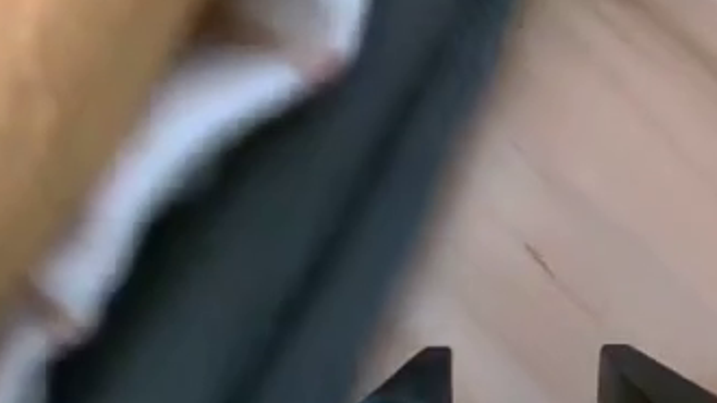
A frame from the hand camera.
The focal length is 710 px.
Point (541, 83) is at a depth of 5.4 in.
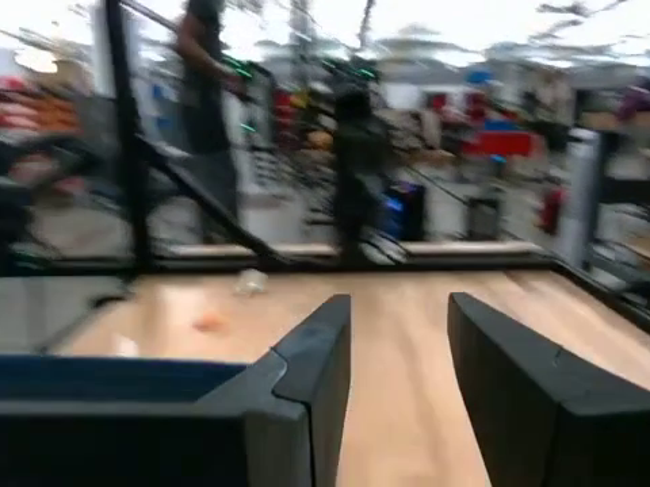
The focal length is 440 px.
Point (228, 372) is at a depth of 9.7 in.
